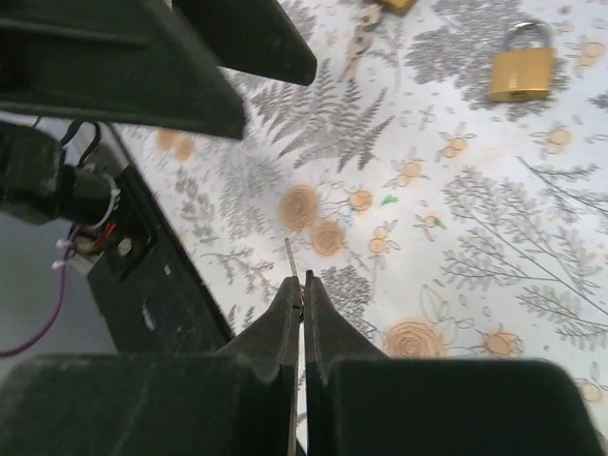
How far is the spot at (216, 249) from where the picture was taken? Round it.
0.38 meters

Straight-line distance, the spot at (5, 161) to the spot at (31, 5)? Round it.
0.32 meters

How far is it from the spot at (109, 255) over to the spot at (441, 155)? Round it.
0.37 meters

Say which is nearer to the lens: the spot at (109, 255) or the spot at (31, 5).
the spot at (31, 5)

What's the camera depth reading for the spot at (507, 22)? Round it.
0.29 meters

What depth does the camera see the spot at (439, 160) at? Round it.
0.29 meters

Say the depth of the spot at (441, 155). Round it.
0.29 meters

